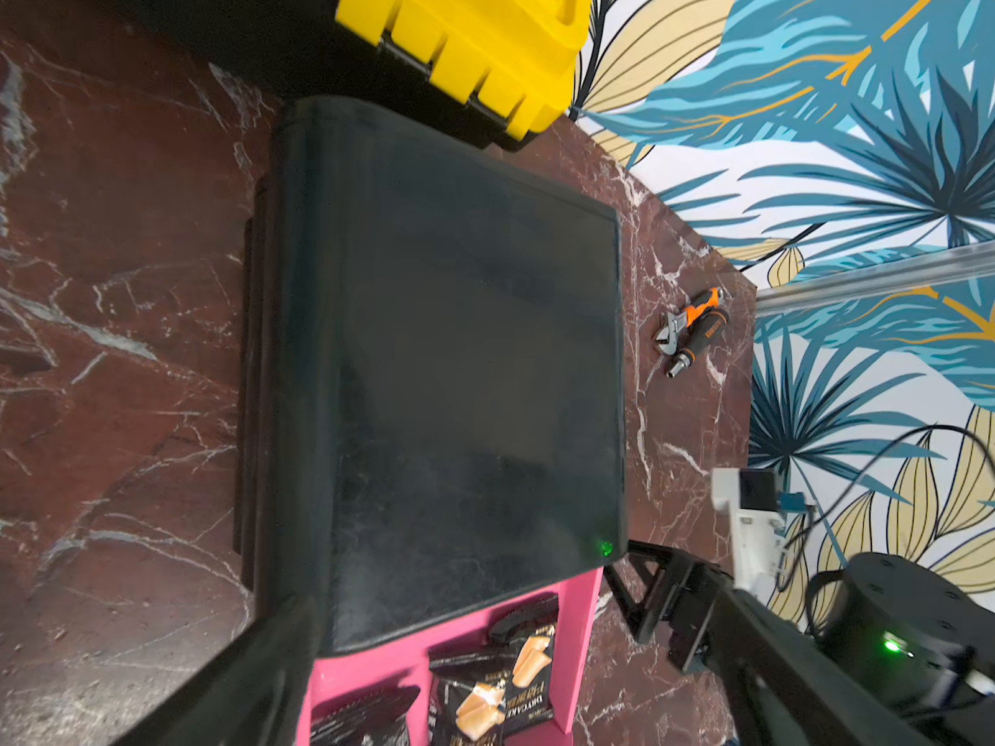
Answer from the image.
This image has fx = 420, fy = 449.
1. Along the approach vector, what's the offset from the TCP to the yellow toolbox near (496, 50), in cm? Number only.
22.5
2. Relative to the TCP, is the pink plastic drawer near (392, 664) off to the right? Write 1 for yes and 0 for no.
0
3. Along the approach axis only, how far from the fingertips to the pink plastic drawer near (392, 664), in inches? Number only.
2.8
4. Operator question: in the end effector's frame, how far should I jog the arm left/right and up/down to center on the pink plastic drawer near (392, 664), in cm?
6.5 left, 14.5 down
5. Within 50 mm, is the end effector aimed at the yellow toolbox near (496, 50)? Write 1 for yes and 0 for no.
0
